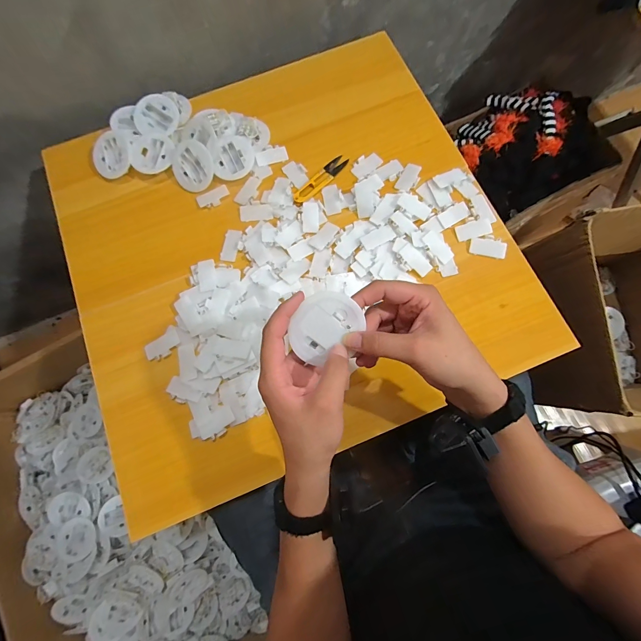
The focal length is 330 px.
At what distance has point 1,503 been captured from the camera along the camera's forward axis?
630 millimetres

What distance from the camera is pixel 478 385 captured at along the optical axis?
0.880ft

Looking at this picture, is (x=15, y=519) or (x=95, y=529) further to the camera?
(x=15, y=519)

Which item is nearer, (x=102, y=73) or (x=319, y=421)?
(x=319, y=421)

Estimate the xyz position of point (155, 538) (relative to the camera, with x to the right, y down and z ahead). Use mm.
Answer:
(-303, 402, 592)

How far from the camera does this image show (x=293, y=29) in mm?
571

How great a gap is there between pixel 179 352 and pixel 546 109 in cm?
82.8

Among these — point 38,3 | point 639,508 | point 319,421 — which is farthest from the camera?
point 639,508

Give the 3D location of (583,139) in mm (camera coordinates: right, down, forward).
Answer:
(555, -381, 688)

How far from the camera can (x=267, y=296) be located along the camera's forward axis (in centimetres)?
43.6

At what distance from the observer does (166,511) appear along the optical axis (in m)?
0.379

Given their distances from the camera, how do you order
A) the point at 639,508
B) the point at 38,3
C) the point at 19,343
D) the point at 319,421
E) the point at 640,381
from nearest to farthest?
1. the point at 319,421
2. the point at 38,3
3. the point at 639,508
4. the point at 640,381
5. the point at 19,343

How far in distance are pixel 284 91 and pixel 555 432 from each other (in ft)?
3.211

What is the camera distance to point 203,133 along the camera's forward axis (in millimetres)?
497

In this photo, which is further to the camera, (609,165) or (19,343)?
(19,343)

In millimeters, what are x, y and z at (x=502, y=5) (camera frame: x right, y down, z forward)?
(364, -629, 666)

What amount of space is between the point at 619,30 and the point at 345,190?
97.4cm

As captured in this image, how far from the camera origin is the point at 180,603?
580mm

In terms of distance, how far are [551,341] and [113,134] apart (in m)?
0.691

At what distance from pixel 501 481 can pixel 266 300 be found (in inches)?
13.26

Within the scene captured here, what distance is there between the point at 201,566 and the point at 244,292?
1.818 feet

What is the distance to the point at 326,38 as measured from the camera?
23.49 inches

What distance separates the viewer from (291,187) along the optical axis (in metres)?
0.489
